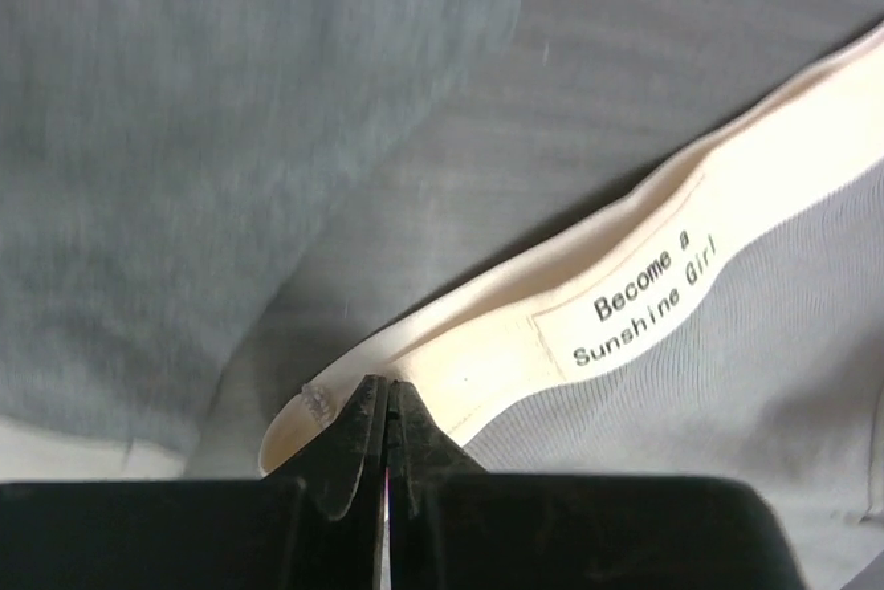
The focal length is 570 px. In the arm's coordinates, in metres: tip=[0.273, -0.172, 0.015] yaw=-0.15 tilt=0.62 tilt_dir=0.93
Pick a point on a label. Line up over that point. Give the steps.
Label: pixel (643, 295)
Where the gripper would land: (379, 385)
Gap right in the picture ≈ 0.072 m
Gap up in the picture ≈ 0.022 m
Picture right, in the arm's axes = (cos(yaw), sin(yaw)) = (cos(-0.15), sin(-0.15)) = (0.989, -0.149)
Picture up, in the arm's axes = (-sin(yaw), cos(yaw)) = (0.149, 0.989)
Move = gap right * picture right + gap up * picture up = 0.072 * (0.989, -0.149) + 0.022 * (0.149, 0.989) = (0.074, 0.011) m
Goal = tip + move = (0.273, -0.172) + (0.074, 0.011) = (0.347, -0.161) m
Length of the move = sqrt(0.074^2 + 0.011^2) = 0.075 m
Lined up already (within 0.02 m)? 0.075 >= 0.02, so no
